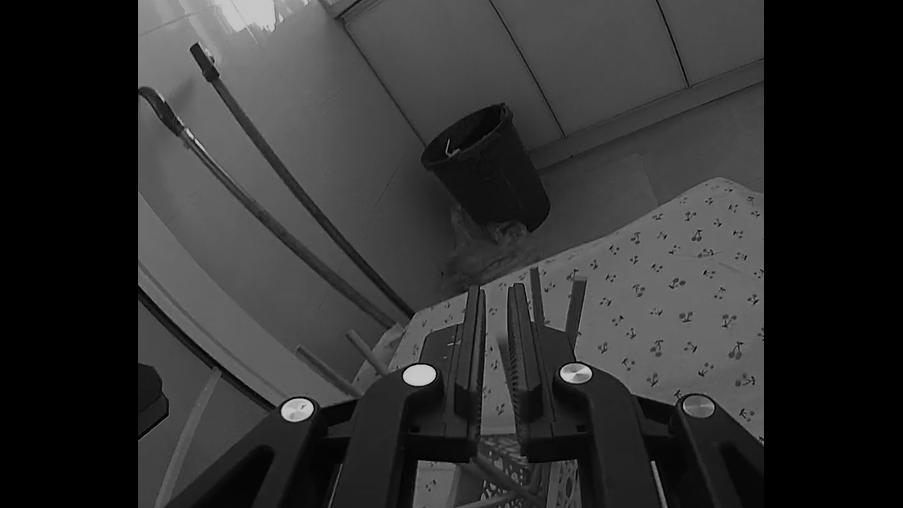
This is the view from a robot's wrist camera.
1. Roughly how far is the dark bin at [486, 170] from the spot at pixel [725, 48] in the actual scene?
about 77.3 cm
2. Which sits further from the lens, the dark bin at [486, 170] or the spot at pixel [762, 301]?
the dark bin at [486, 170]
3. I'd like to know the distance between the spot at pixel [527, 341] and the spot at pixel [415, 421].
about 3.5 cm
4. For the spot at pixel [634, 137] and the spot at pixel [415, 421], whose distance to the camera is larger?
the spot at pixel [634, 137]
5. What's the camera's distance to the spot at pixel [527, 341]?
about 9.3 cm
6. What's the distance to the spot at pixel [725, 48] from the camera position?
about 77.8 cm
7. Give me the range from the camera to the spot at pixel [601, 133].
about 106.4 cm
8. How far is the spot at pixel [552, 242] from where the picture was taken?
about 95.0 cm
